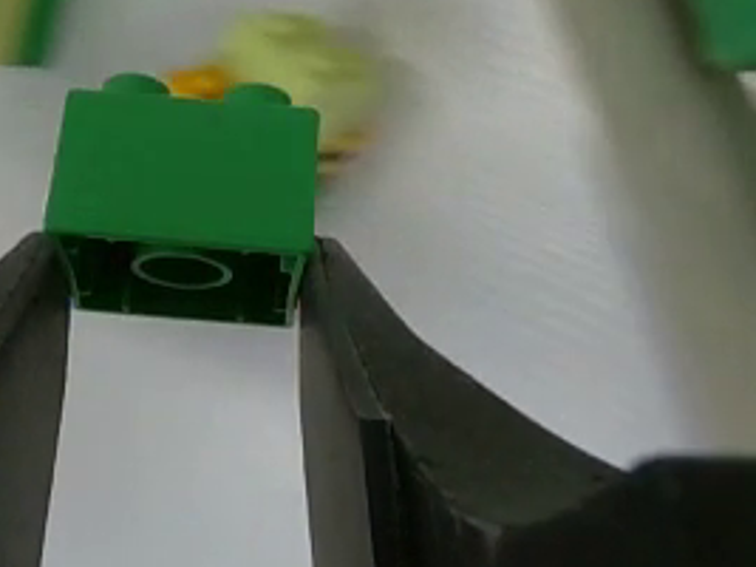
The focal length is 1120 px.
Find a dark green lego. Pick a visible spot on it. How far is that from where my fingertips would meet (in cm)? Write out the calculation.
Where the fingertips would meet: at (182, 263), depth ≈ 14.9 cm
Dark green lego: at (179, 214), depth ≈ 13.1 cm
Forward = object depth - fingertip depth = 13.1 - 14.9 = -1.8 cm
Right of the fingertips ≈ 0.0 cm
Down from the fingertips ≈ -0.8 cm
Total distance = √(forward² + right² + down²) = √((-1.8)² + 0.0² + (-0.8)²) = 2.0 cm
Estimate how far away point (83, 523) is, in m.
0.387
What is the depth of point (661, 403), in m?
0.276
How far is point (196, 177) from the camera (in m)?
0.133
